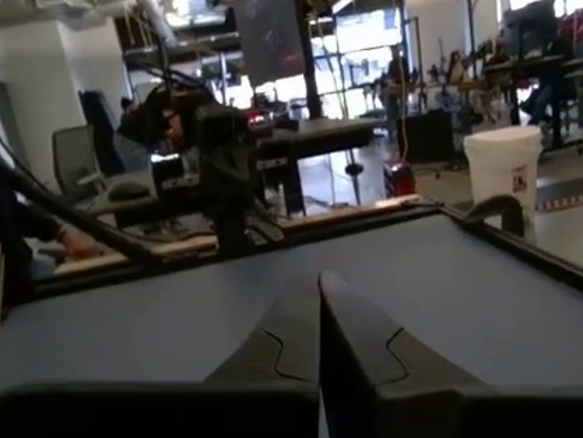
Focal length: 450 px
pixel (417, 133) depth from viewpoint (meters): 4.7
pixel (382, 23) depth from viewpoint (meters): 4.9
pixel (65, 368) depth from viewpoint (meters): 0.5
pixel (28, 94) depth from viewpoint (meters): 4.6
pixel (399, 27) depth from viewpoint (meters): 4.9
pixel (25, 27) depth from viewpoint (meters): 4.5
